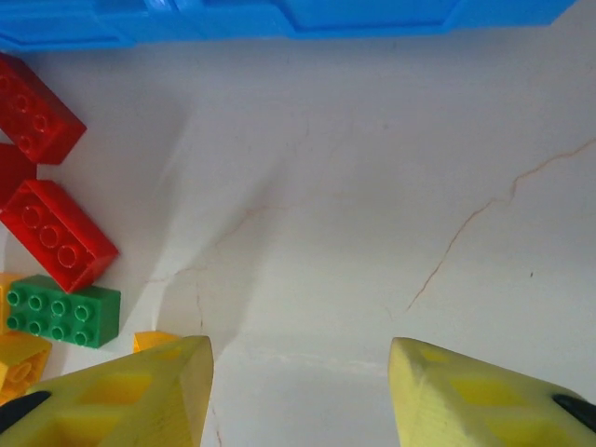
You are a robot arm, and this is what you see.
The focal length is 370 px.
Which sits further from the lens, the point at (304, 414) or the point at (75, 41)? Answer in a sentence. The point at (304, 414) is further.
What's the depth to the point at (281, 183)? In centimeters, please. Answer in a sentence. It's 20.5 centimeters away.
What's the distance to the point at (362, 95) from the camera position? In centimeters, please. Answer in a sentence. I'd say 19.2 centimeters.
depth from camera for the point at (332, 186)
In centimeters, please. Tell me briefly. 20.0 centimeters.
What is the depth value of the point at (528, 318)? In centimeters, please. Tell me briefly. Looks like 18.8 centimeters.
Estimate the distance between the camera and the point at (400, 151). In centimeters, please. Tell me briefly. About 19.1 centimeters.
